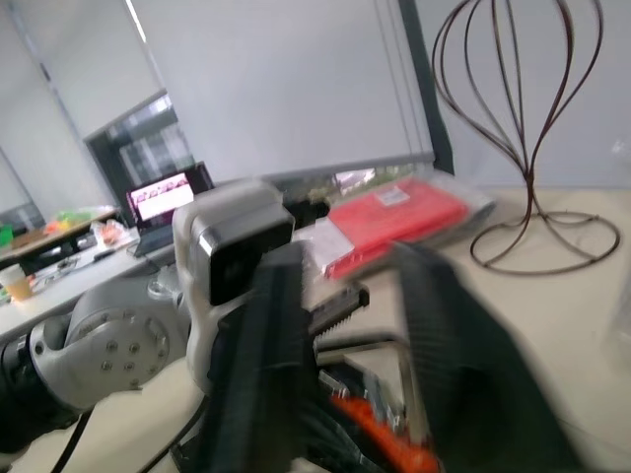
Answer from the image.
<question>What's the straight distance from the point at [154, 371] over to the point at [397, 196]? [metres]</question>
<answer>approx. 0.453 metres</answer>
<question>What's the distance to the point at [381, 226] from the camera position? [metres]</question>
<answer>approx. 0.521 metres</answer>
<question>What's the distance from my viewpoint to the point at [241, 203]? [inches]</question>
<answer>approx. 6.4 inches</answer>
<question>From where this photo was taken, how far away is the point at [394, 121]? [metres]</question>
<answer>approx. 1.045 metres</answer>
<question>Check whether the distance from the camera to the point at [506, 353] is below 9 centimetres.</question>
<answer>yes</answer>
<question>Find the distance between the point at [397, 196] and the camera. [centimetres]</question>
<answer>approx. 60.0 centimetres</answer>
